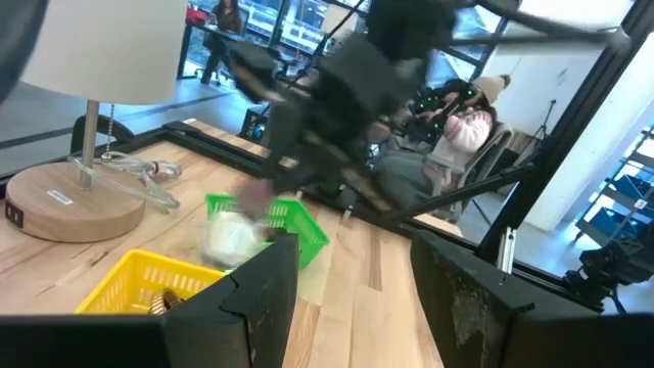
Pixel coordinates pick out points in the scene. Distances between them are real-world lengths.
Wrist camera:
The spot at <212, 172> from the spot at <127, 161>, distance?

roughly 6.6 inches

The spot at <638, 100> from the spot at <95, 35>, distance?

roughly 181.4 inches

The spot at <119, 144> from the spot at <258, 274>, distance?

roughly 24.1 inches

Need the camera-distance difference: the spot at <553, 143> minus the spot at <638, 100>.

roughly -108.3 inches

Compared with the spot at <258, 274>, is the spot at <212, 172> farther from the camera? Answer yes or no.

yes

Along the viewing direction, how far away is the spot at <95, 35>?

roughly 11.5 inches

